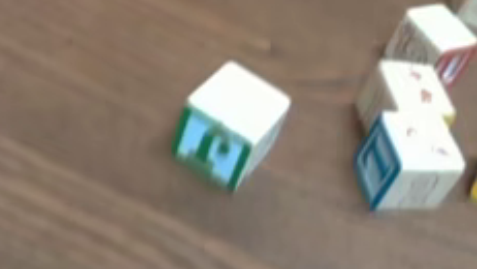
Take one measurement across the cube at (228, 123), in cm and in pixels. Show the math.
Actual size ≈ 4.1 cm
Edges: (198, 170), (259, 78)
Size in pixels = √((259 − 198)² + (170 − 78)²) = 110 px
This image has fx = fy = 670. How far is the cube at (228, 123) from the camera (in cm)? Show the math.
Depth = focal length × actual size ÷ size in pixels = 670 × 4.1 ÷ 110 = 25.0 cm
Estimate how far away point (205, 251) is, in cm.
23.6
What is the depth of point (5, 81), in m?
0.251
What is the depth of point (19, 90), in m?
0.251
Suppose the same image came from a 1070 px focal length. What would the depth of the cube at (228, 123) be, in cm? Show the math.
Depth = focal length × actual size ÷ size in pixels = 1070 × 4.1 ÷ 110 = 39.9 cm
